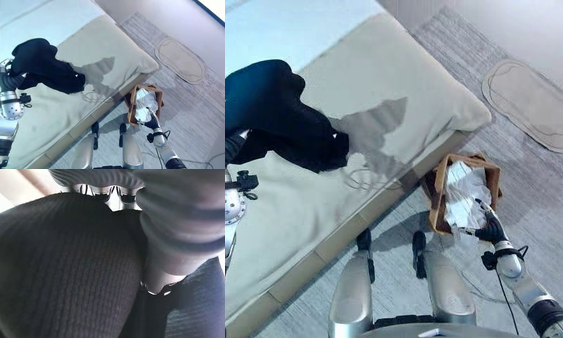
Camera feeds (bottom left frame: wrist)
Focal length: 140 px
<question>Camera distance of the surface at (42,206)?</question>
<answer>6.9 centimetres</answer>
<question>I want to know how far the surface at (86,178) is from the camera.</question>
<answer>7.8 centimetres</answer>
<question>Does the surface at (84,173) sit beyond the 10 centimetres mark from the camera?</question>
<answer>No</answer>
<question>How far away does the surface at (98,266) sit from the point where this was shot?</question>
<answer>6.7 centimetres</answer>
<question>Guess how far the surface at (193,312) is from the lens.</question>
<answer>7.9 centimetres</answer>
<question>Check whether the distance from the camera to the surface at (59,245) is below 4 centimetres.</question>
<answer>No</answer>
